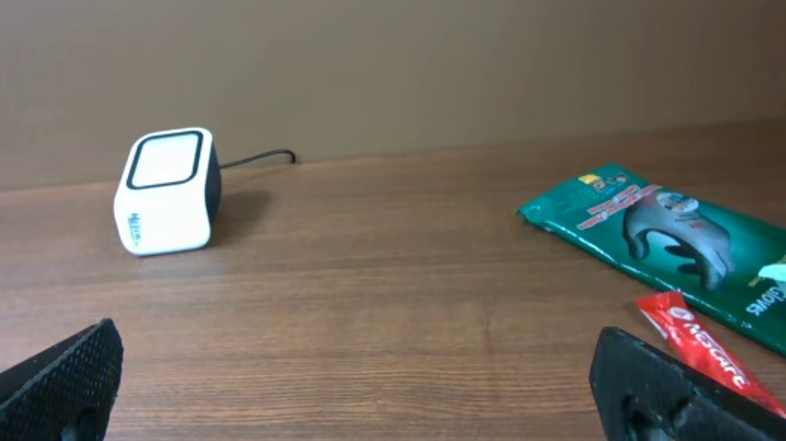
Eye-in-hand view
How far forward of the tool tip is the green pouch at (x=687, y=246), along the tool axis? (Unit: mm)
251 mm along the approach axis.
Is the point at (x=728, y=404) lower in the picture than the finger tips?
Yes.
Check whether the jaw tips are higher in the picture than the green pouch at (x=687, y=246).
No.
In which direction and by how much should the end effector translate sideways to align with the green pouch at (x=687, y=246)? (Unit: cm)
That's 25.7 cm right.
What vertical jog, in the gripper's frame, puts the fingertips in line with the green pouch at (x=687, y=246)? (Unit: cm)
The gripper should go 14.1 cm down.
